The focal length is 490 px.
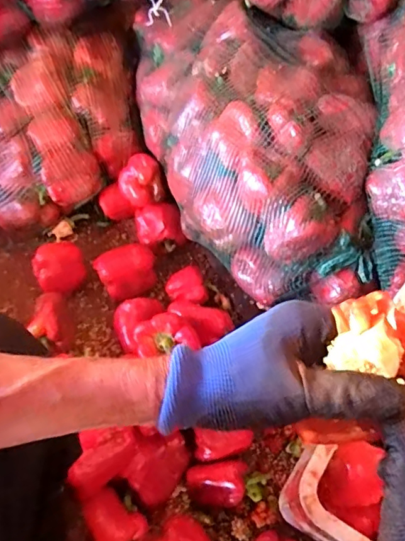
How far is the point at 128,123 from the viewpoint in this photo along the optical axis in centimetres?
103.8

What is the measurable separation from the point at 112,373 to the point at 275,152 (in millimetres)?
571

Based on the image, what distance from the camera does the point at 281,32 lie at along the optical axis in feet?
3.274

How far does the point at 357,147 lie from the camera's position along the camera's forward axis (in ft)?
2.628

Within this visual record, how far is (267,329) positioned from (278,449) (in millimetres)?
548

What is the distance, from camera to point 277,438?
2.570 feet

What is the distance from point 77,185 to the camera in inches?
39.13

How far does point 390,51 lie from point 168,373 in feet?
2.606

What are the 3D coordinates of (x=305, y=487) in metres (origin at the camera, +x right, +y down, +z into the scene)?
(0.094, 0.198, 0.419)

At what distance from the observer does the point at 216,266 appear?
992 millimetres

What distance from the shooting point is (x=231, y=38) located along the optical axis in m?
0.990

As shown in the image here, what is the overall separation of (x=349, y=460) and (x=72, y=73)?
2.885 feet

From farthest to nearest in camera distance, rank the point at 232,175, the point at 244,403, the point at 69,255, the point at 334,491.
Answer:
the point at 69,255 → the point at 232,175 → the point at 334,491 → the point at 244,403

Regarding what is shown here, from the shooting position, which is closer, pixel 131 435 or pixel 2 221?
pixel 131 435

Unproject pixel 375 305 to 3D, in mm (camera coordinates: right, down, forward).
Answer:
(106, 22, 293)

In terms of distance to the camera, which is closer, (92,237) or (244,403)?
(244,403)

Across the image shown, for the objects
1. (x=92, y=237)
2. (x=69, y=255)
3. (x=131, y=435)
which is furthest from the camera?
(x=92, y=237)

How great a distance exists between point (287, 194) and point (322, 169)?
75mm

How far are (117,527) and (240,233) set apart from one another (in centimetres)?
48.6

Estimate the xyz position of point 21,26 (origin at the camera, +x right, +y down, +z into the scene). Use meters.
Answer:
(-0.339, -0.451, 1.040)

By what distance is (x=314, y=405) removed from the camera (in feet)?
0.864

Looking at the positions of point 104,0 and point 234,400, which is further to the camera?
point 104,0

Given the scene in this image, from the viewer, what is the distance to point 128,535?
657 millimetres
